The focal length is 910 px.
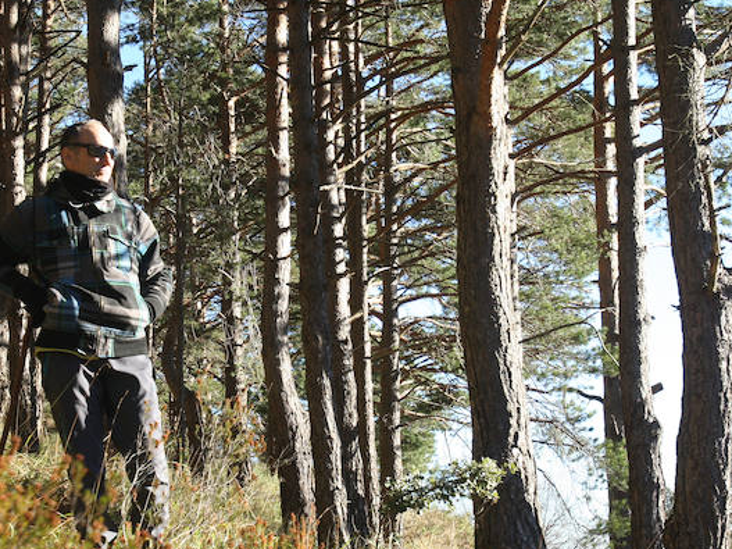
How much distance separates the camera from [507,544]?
21.9ft

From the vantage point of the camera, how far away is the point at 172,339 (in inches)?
611

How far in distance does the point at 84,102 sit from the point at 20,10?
909 cm

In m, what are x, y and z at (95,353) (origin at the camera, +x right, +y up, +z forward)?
(-1.23, -0.36, 4.05)

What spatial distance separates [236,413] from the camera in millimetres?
5947

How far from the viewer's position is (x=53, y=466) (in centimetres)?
815

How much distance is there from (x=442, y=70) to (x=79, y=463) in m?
12.3

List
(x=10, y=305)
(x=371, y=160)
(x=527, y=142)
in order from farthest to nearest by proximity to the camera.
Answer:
(x=527, y=142), (x=371, y=160), (x=10, y=305)

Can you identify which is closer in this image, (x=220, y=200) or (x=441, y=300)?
(x=220, y=200)

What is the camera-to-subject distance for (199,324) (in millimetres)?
17859

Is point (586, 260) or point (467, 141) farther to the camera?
point (586, 260)

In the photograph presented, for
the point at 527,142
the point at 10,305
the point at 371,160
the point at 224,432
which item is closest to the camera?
the point at 224,432

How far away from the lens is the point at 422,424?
22.7 m

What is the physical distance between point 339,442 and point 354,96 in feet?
17.2

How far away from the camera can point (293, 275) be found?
22.1 meters

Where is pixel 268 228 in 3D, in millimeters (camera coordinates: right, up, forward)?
(-1131, 529, 10544)

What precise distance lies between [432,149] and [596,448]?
5.30 m

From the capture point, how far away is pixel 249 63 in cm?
1126

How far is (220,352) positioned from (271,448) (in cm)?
1004

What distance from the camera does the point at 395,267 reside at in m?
15.1

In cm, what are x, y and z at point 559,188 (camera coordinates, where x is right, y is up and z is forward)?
(351, 156, 1698)

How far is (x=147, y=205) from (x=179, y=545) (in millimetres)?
11662

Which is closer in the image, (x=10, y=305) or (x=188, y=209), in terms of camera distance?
(x=10, y=305)
